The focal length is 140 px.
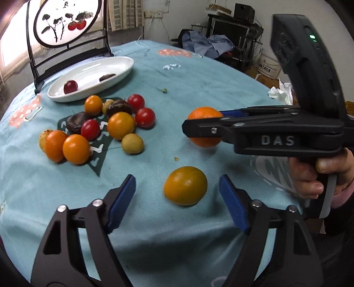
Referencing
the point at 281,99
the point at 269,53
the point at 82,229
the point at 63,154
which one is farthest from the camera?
the point at 269,53

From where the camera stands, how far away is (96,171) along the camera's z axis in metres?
0.140

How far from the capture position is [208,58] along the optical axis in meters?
0.456

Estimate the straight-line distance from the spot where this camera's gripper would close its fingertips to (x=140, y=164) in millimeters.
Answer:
49

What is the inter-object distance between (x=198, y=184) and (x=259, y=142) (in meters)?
0.066

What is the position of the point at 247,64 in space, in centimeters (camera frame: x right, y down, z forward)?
(67.2, -73.0, 102.9)

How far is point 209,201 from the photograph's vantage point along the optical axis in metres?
0.128

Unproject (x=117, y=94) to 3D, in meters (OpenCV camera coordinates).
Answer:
(-0.124, -0.094, 0.251)

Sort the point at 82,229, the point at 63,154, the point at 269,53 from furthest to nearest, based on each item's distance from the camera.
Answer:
the point at 269,53 > the point at 63,154 > the point at 82,229

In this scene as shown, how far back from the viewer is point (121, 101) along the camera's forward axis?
175mm

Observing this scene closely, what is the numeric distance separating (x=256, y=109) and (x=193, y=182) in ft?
0.359

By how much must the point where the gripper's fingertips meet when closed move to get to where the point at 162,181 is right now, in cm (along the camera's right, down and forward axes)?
(-1.6, 1.0, 1.1)

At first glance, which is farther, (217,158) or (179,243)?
(217,158)

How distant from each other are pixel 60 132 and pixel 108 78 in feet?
0.520

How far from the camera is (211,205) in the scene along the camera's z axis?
0.125 metres

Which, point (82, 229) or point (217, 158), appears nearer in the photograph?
point (82, 229)

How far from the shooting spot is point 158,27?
981 mm

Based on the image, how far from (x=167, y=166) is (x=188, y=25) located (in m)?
1.625

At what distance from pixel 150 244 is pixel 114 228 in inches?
2.16

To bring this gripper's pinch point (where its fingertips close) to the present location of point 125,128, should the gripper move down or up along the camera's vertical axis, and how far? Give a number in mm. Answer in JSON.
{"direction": "up", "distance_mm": 50}

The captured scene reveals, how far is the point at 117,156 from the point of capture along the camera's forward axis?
0.157 meters

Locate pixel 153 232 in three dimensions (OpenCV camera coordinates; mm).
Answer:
(-23, 88, 105)

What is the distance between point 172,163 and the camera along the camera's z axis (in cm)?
15.8

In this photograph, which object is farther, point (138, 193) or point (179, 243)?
point (138, 193)

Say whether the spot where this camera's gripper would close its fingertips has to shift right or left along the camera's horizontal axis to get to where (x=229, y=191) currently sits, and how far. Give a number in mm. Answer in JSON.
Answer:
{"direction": "right", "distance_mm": 39}

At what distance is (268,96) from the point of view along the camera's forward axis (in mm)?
302

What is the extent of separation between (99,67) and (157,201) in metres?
0.439
